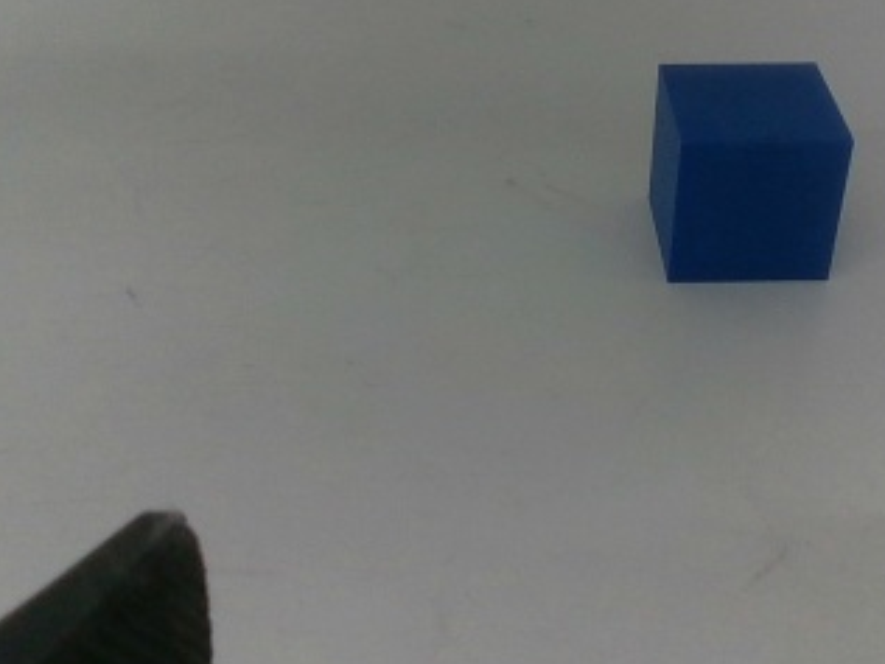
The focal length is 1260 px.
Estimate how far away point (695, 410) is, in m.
0.349
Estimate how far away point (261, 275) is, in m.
0.398
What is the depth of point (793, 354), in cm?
37.1
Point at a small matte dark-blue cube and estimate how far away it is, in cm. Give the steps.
Location: (751, 130)
Edges: (750, 65), (750, 278)
Span in the image = 278 - 65 = 213 px
Physical span ≈ 6.8 cm
Distance from the camera = focal length × physical span / span in the image = 1260 × 6.8 / 213 = 40.2 cm
